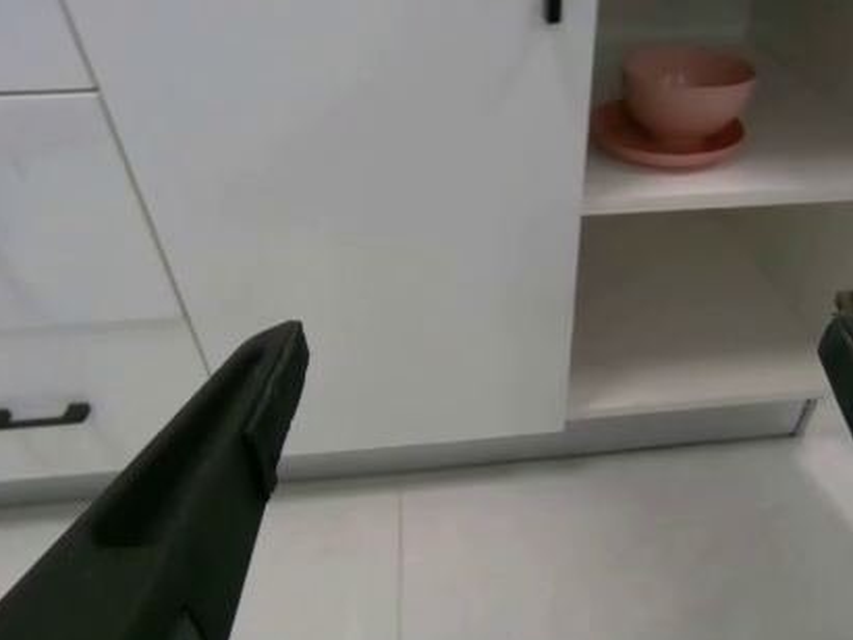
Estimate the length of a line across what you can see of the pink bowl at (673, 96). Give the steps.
True size: about 12.0 cm
Opposite edges: (624, 90), (744, 105)
Size in pixels = sqrt((744 - 624)^2 + (105 - 90)^2) = 121 px
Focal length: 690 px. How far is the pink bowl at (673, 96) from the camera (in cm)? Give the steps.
Distance from the camera = focal length * true size / size in pixels = 690 * 12.0 / 121 = 68.4 cm
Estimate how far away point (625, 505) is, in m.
0.857
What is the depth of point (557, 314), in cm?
70.0
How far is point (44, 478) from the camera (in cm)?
80.6
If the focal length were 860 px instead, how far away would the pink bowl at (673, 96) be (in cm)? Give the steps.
Distance from the camera = focal length * true size / size in pixels = 860 * 12.0 / 121 = 85.3 cm
